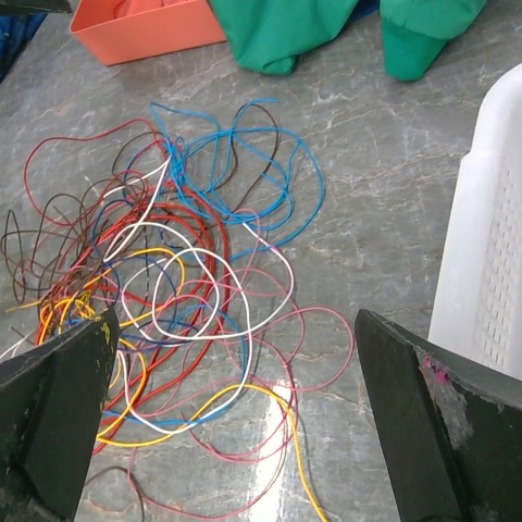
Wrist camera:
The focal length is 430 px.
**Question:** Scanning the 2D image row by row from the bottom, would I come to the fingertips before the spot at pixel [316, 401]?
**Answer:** No.

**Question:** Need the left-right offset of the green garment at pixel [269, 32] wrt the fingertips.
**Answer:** About 3.0 centimetres right, I think.

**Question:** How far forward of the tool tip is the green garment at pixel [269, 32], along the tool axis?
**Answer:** Around 33.8 centimetres forward.

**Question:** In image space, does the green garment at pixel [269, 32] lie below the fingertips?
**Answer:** No.

